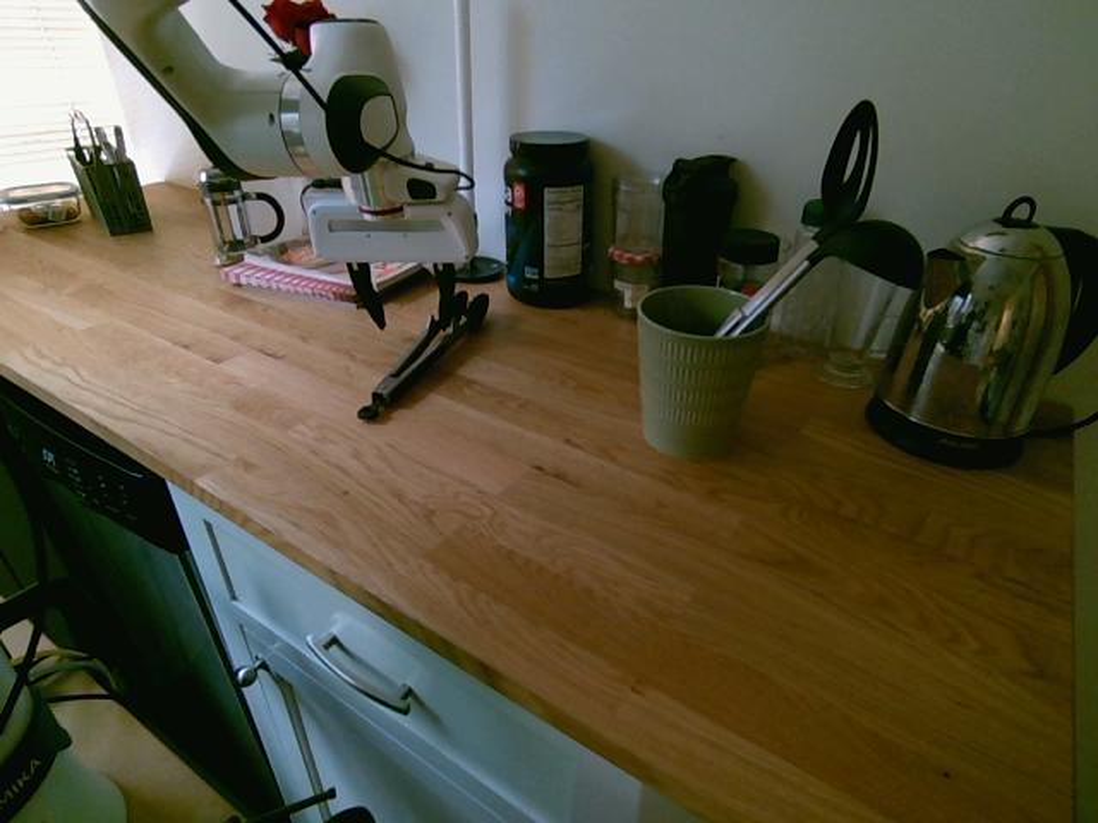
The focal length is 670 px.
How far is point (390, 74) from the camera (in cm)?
67.6
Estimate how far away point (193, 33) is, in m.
0.568
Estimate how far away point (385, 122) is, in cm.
64.7
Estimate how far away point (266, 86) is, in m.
0.608
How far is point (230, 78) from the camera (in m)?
0.619
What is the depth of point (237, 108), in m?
0.610
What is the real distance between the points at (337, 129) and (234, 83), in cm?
11.4
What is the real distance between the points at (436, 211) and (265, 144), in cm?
18.6
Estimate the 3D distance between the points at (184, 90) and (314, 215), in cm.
21.5
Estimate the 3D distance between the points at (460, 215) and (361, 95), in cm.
17.2
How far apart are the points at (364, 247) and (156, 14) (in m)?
0.339
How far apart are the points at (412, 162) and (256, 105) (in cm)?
17.3
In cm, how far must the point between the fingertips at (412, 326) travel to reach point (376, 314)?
4.7
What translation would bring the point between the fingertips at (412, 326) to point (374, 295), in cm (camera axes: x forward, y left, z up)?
-2.2, 4.3, 3.6
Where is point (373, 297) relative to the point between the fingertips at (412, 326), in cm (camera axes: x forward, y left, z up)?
-2.6, 4.4, 3.3
